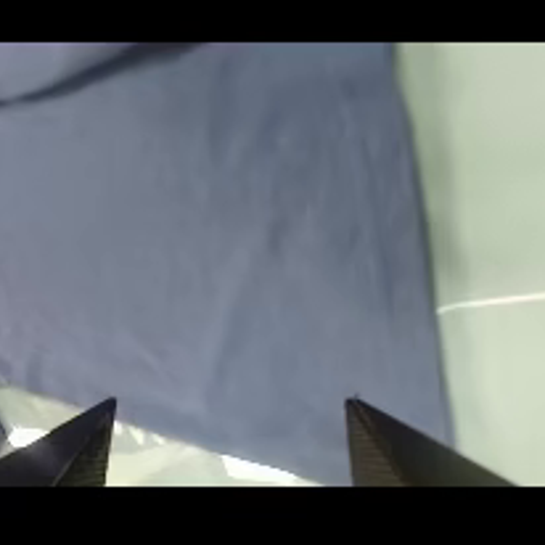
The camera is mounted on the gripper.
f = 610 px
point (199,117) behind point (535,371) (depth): 51 mm
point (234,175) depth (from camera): 246 mm
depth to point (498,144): 182 mm
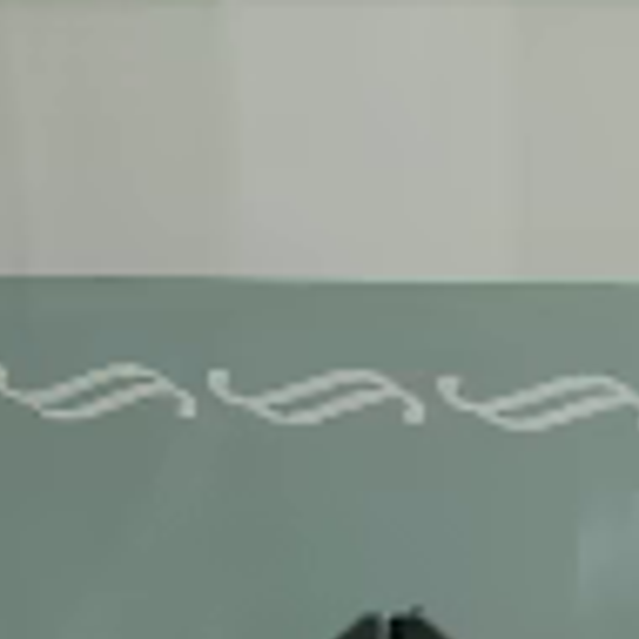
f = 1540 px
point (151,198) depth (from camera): 246 mm
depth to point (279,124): 238 mm
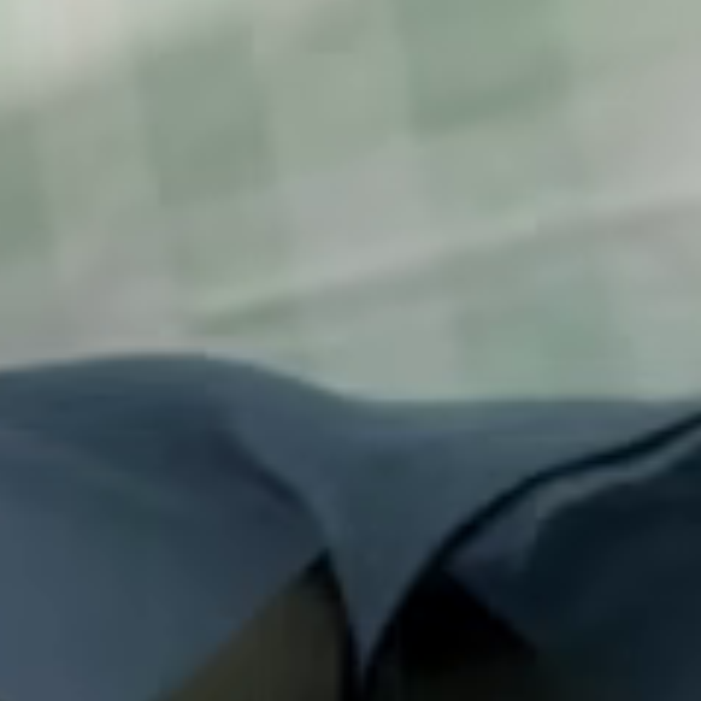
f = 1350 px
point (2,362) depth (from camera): 393 mm
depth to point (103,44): 354 mm
